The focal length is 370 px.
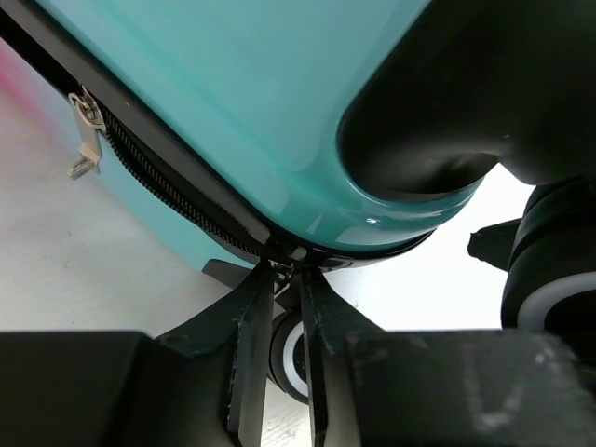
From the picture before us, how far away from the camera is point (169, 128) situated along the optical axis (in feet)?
0.337

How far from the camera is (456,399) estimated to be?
1.18 inches

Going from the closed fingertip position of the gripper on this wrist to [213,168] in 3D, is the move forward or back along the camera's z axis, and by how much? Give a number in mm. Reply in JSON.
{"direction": "back", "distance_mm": 44}

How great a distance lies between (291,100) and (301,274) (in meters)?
0.068

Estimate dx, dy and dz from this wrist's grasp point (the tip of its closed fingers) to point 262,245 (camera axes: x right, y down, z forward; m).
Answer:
(-0.007, -0.011, -0.031)

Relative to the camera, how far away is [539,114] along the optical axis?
6.1cm

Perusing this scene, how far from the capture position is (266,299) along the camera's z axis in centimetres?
11.9

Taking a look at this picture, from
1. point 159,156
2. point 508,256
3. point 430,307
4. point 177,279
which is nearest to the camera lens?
point 159,156

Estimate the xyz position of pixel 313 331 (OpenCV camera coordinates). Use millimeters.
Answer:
(3, 22, 77)

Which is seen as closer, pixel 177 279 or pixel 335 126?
pixel 335 126

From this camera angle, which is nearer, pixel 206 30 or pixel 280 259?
pixel 206 30

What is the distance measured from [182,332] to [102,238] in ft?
0.576

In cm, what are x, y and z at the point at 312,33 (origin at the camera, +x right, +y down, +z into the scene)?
(0.2, -3.5, 6.5)

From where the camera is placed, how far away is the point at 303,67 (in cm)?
7.1

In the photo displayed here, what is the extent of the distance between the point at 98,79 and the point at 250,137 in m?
0.048

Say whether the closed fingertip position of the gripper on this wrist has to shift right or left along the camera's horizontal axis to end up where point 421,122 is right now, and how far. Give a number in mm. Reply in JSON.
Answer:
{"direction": "right", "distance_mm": 29}

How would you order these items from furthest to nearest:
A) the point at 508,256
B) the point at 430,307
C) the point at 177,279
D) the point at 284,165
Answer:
the point at 430,307 > the point at 177,279 > the point at 508,256 > the point at 284,165

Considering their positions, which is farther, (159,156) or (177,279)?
(177,279)

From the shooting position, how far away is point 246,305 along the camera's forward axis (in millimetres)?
95

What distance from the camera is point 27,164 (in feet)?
0.720

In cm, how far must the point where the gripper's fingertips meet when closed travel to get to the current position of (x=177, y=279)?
11.3

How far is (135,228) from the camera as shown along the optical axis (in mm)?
233

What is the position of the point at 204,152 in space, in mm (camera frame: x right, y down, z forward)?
(-27, -21, 101)

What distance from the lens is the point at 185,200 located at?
0.121 m

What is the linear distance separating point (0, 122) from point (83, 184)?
0.197 feet

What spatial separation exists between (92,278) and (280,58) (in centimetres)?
19.6

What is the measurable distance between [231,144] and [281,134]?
16 mm
